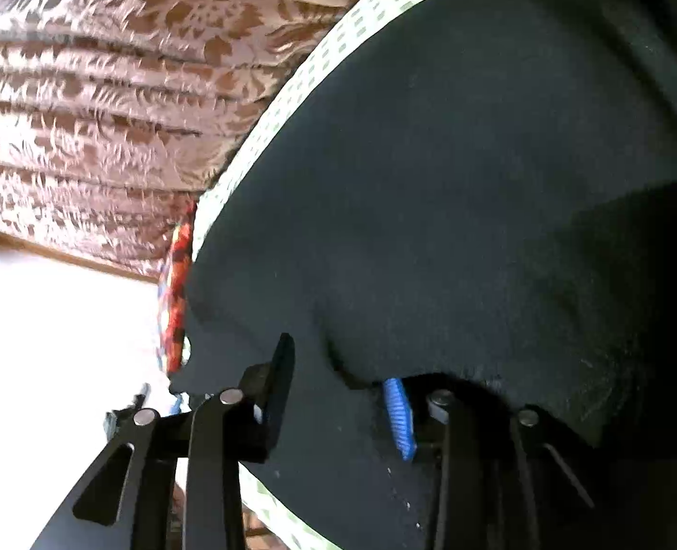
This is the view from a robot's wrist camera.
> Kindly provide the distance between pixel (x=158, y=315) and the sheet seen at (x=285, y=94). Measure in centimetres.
71.5cm
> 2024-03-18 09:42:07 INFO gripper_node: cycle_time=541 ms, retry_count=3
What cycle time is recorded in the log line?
541 ms
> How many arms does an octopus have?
Eight
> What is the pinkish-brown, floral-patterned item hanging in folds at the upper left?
A curtain
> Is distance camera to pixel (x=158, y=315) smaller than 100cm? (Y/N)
Y
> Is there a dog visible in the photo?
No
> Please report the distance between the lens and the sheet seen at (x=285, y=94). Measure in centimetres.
35.9cm
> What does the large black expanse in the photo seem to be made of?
Fabric
